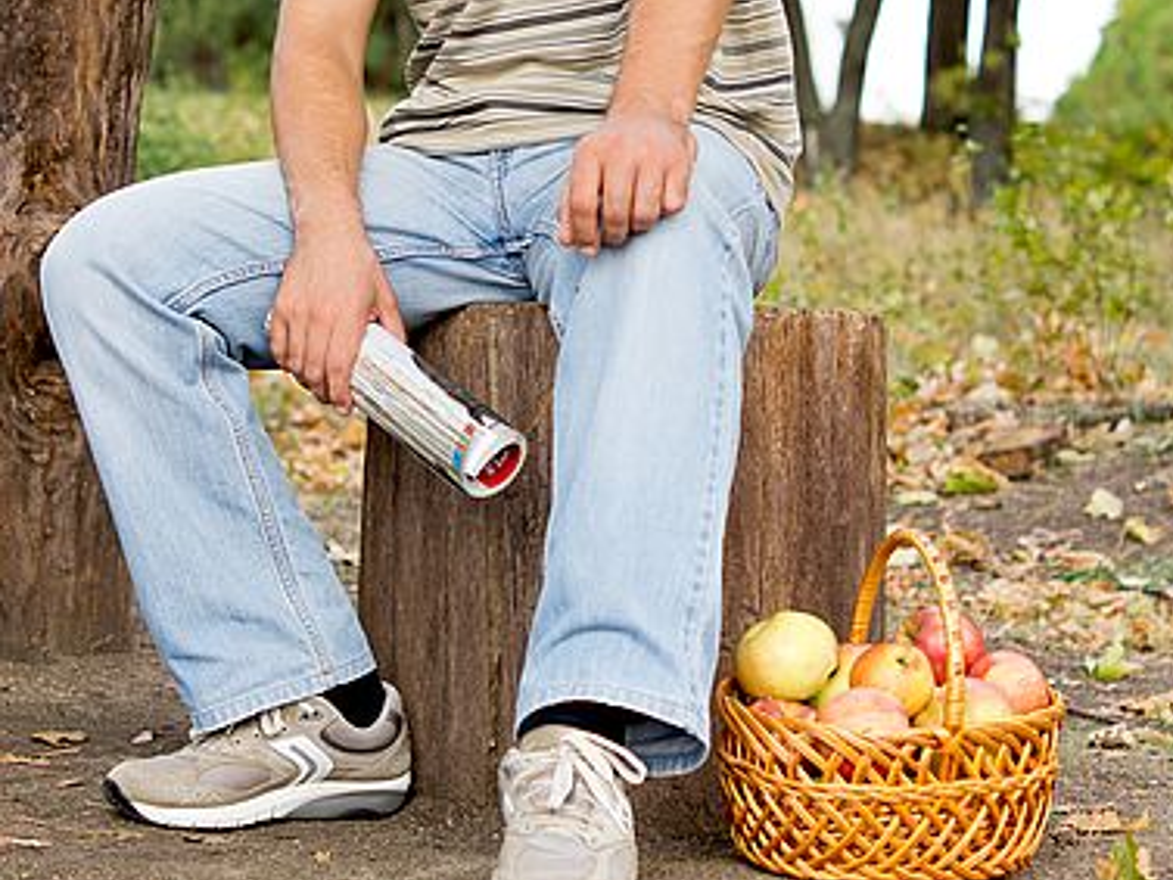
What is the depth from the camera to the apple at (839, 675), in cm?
314.1
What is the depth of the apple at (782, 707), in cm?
307.2
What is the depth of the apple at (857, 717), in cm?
302.3
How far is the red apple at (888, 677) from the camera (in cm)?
309.6
